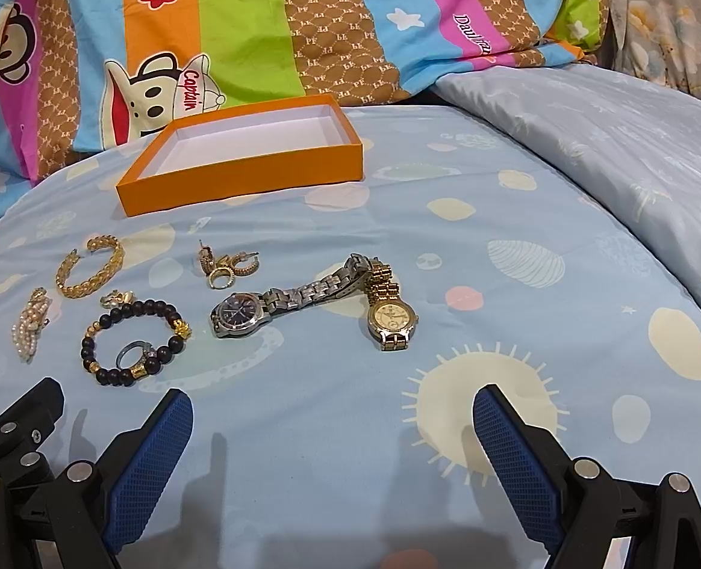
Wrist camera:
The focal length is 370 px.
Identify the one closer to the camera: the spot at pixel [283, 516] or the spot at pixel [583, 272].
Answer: the spot at pixel [283, 516]
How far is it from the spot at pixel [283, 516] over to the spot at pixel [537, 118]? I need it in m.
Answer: 0.42m
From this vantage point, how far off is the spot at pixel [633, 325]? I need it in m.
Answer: 0.17m
